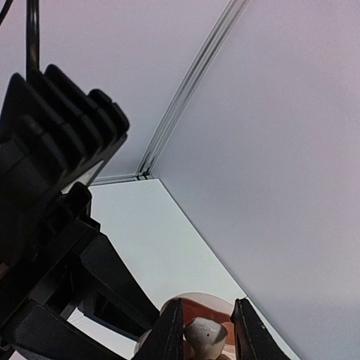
1. I need the offset from my fingertips to the case lid at x=202, y=306 along my own left/right, up/down and forward/back axes.
Left by 2 mm; up by 2 mm; forward by 1 mm.
